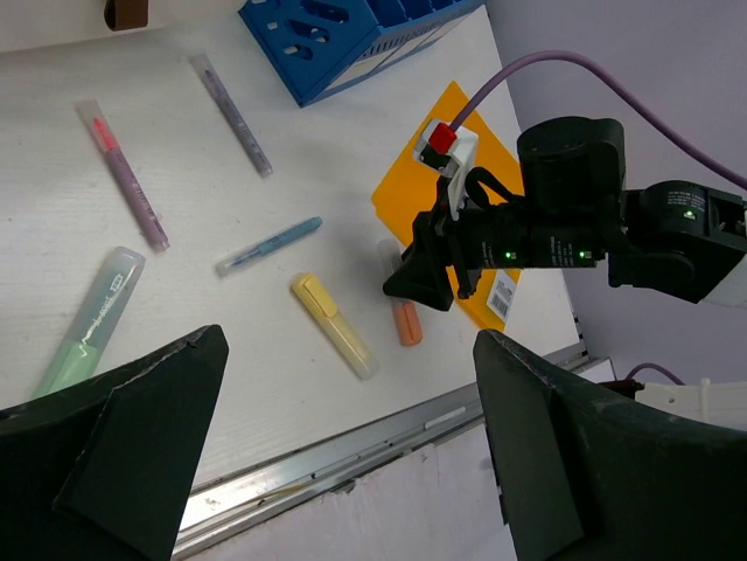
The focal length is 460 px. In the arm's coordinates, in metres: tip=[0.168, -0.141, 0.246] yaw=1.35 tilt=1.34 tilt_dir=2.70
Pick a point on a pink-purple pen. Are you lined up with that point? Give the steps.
Pink-purple pen: at (89, 110)
Spot straight below the gripper: (132, 399)
Gap right in the image: about -0.068 m
Gap up in the image: about 0.203 m
Image right, in the arm's axes = (cos(yaw), sin(yaw)) = (cos(1.35), sin(1.35)) = (0.219, 0.976)
Image up, in the arm's axes = (-sin(yaw), cos(yaw)) = (-0.976, 0.219)
Move = gap right * image right + gap up * image up = -0.068 * (0.219, 0.976) + 0.203 * (-0.976, 0.219) = (-0.213, -0.022) m
Target = tip + move = (0.168, -0.141) + (-0.213, -0.022) = (-0.045, -0.163) m
Length of the move = sqrt((-0.213)^2 + (-0.022)^2) = 0.214 m
Lined up (within 0.02 m)? 0.214 >= 0.02, so no
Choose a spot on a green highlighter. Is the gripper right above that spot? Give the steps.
Green highlighter: at (74, 365)
Spot straight below the gripper: (132, 399)
Gap right in the image: about -0.039 m
Gap up in the image: about 0.018 m
Image right, in the arm's axes = (cos(yaw), sin(yaw)) = (cos(1.35), sin(1.35)) = (0.219, 0.976)
Image up, in the arm's axes = (-sin(yaw), cos(yaw)) = (-0.976, 0.219)
Move = gap right * image right + gap up * image up = -0.039 * (0.219, 0.976) + 0.018 * (-0.976, 0.219) = (-0.026, -0.034) m
Target = tip + move = (0.168, -0.141) + (-0.026, -0.034) = (0.142, -0.175) m
Length of the move = sqrt((-0.026)^2 + (-0.034)^2) = 0.043 m
Lined up (within 0.02 m)? 0.043 >= 0.02, so no
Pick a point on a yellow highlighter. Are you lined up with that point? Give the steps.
Yellow highlighter: at (309, 291)
Spot straight below the gripper: (132, 399)
Gap right in the image: about 0.127 m
Gap up in the image: about 0.103 m
Image right, in the arm's axes = (cos(yaw), sin(yaw)) = (cos(1.35), sin(1.35)) = (0.219, 0.976)
Image up, in the arm's axes = (-sin(yaw), cos(yaw)) = (-0.976, 0.219)
Move = gap right * image right + gap up * image up = 0.127 * (0.219, 0.976) + 0.103 * (-0.976, 0.219) = (-0.073, 0.147) m
Target = tip + move = (0.168, -0.141) + (-0.073, 0.147) = (0.095, 0.006) m
Length of the move = sqrt((-0.073)^2 + 0.147^2) = 0.164 m
Lined up (within 0.02 m)? 0.164 >= 0.02, so no
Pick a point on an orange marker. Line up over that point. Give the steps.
Orange marker: at (403, 309)
Spot straight below the gripper: (132, 399)
Gap right in the image: about 0.247 m
Gap up in the image: about 0.113 m
Image right, in the arm's axes = (cos(yaw), sin(yaw)) = (cos(1.35), sin(1.35)) = (0.219, 0.976)
Image up, in the arm's axes = (-sin(yaw), cos(yaw)) = (-0.976, 0.219)
Move = gap right * image right + gap up * image up = 0.247 * (0.219, 0.976) + 0.113 * (-0.976, 0.219) = (-0.056, 0.266) m
Target = tip + move = (0.168, -0.141) + (-0.056, 0.266) = (0.112, 0.125) m
Length of the move = sqrt((-0.056)^2 + 0.266^2) = 0.272 m
Lined up before moving (within 0.02 m)? 0.272 >= 0.02, so no
